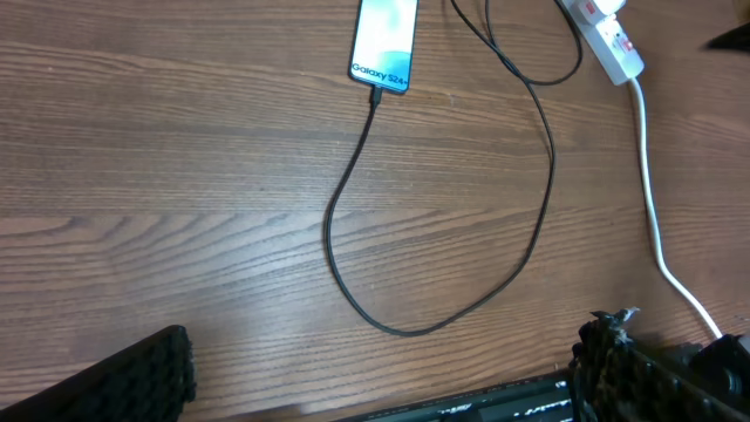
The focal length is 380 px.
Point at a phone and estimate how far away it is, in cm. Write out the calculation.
Position in the image: (387, 27)
Opposite edges: (355, 40), (413, 47)
Span in pixels = sqrt((413 - 355)^2 + (47 - 40)^2) = 58 px
Real span ≈ 7.5 cm
Depth = focal length * real span / span in pixels = 380 * 7.5 / 58 = 49.1 cm
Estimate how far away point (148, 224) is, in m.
0.34
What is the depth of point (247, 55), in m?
0.41
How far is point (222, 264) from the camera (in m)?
0.36
